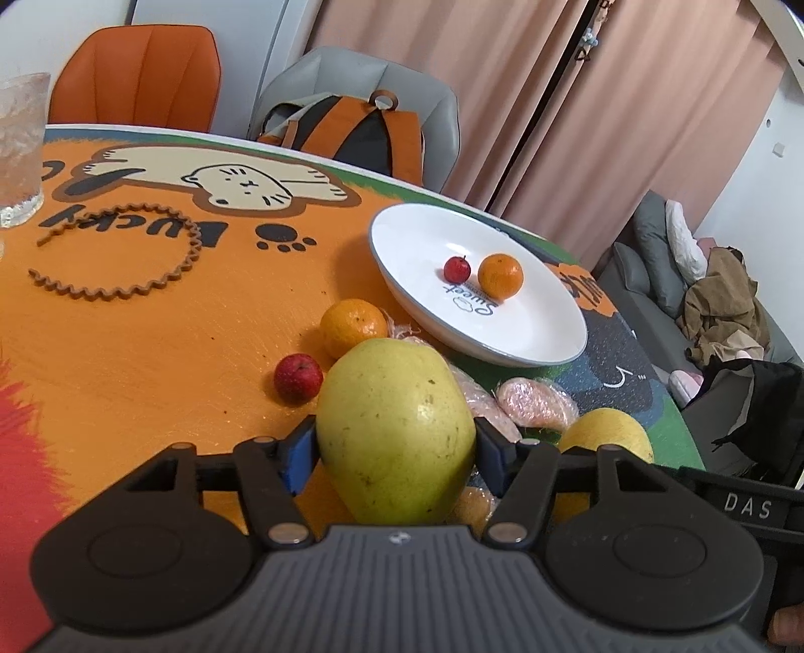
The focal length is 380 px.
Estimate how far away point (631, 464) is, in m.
0.08
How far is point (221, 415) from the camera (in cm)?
17.2
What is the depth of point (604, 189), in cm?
161.6
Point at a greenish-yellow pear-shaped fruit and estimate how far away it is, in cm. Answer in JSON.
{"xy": [395, 427], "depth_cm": 11.5}
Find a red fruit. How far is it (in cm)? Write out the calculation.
Location: (297, 375)
Opposite edges: (286, 356), (308, 400)
Span in the image = sqrt((308 - 286)**2 + (400 - 356)**2) = 49 px
Physical span ~ 2.6 cm
Distance = focal length * physical span / span in the image = 380 * 2.6 / 49 = 20.2 cm
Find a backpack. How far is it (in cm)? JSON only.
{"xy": [358, 132], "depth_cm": 67.7}
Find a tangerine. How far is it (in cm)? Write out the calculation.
Location: (350, 323)
Opposite edges: (322, 337), (381, 311)
Span in the image = sqrt((381 - 322)**2 + (337 - 311)**2) = 64 px
Physical span ~ 3.8 cm
Distance = focal length * physical span / span in the image = 380 * 3.8 / 64 = 22.6 cm
